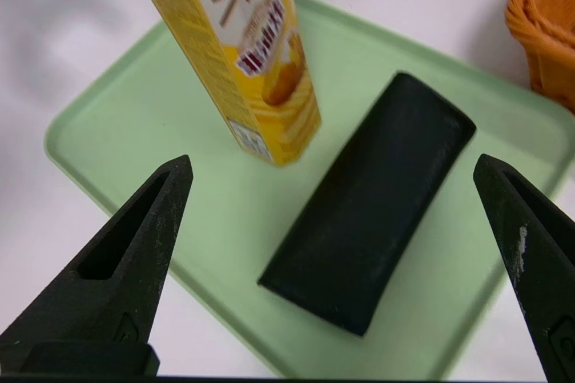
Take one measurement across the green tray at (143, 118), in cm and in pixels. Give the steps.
True size ≈ 27.5 cm
Edges: (211, 312), (382, 29)
Size in the image = √((382 - 211)² + (312 - 29)²) = 331 px
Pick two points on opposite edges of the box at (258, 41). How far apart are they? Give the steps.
True size ≈ 6.6 cm
Edges: (199, 77), (296, 19)
Size in the image = √((296 - 199)² + (77 - 19)²) = 113 px
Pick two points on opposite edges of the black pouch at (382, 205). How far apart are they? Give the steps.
True size ≈ 6.6 cm
Edges: (326, 175), (417, 224)
Size in the image = √((417 - 326)² + (224 - 175)²) = 103 px
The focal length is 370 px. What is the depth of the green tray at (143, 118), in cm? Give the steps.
Depth = focal length × true size / size in the image = 370 × 27.5 / 331 = 30.7 cm
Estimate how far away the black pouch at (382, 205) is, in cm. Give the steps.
Depth = focal length × true size / size in the image = 370 × 6.6 / 103 = 23.7 cm
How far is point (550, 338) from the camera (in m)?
0.078
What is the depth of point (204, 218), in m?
0.288
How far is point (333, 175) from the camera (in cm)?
24.6
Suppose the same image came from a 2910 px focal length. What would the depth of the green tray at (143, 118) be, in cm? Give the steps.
Depth = focal length × true size / size in the image = 2910 × 27.5 / 331 = 241.8 cm
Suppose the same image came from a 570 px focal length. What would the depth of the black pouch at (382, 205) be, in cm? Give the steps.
Depth = focal length × true size / size in the image = 570 × 6.6 / 103 = 36.5 cm
